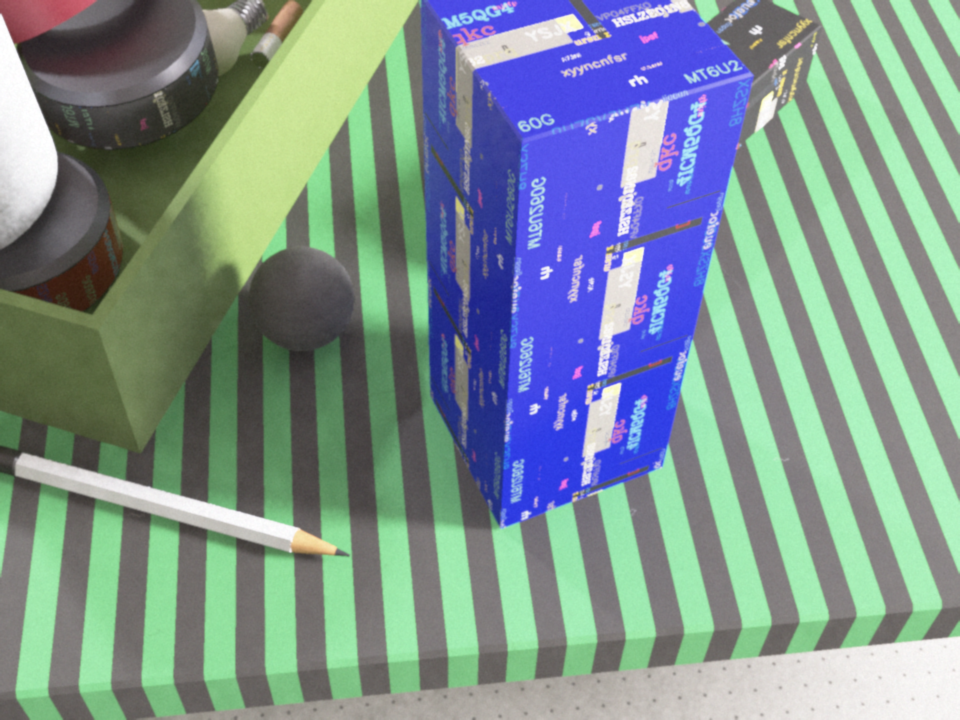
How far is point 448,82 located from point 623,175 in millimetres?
58

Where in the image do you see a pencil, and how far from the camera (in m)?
[163, 503], 0.468 m

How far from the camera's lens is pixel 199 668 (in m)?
0.44

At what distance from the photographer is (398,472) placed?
0.49 m

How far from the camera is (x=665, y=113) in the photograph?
34.0 centimetres

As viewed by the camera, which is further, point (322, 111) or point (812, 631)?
point (322, 111)

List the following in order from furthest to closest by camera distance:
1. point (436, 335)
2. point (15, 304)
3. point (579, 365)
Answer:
point (436, 335), point (15, 304), point (579, 365)

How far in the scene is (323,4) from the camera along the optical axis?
0.55 meters

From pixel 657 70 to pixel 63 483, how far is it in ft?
0.90

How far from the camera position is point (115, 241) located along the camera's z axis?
536 millimetres

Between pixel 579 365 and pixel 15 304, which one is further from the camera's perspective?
pixel 15 304

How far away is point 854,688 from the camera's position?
3.558ft

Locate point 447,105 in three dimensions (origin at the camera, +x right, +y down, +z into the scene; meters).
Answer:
(-0.010, -0.075, 0.372)

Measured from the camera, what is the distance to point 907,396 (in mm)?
517

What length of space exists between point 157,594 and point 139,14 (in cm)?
26.7

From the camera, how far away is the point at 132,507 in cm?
47.2

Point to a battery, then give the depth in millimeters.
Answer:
[276, 34], 638 millimeters

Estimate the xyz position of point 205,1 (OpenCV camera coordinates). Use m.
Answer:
(-0.145, -0.190, 0.670)

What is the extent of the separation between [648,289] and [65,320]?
20.0 cm
